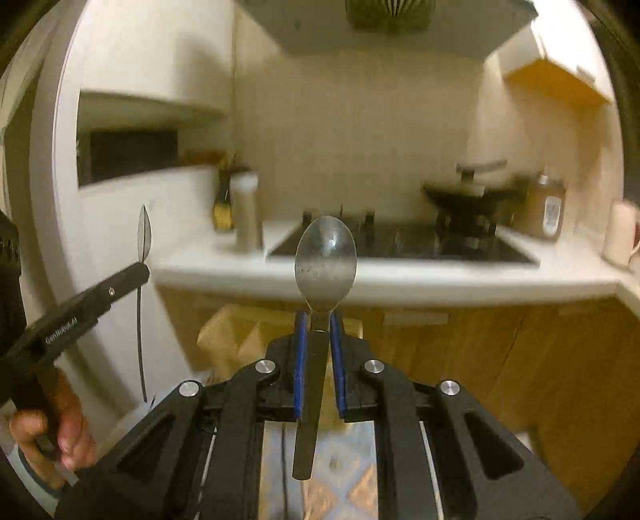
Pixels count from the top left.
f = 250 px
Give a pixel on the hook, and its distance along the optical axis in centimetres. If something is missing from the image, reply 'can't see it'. can't see it
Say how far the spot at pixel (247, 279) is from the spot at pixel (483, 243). Somewhere around 66.0 cm.
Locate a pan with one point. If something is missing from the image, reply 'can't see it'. (468, 192)
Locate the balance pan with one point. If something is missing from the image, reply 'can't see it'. can't see it
